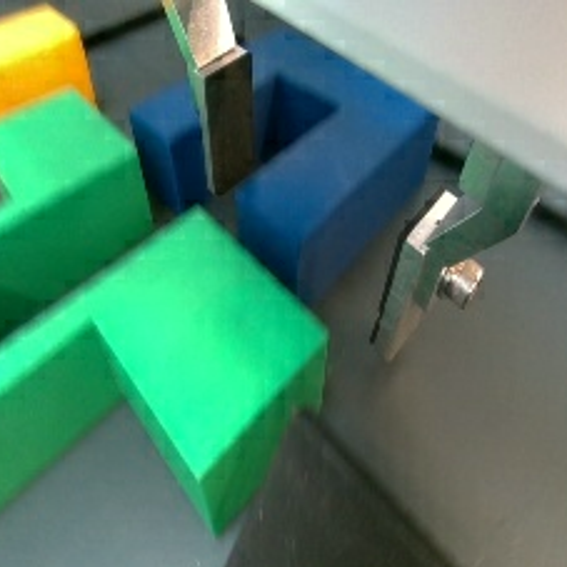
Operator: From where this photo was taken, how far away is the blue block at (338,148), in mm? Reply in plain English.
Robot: The scene depth at the blue block at (338,148) is 154 millimetres.
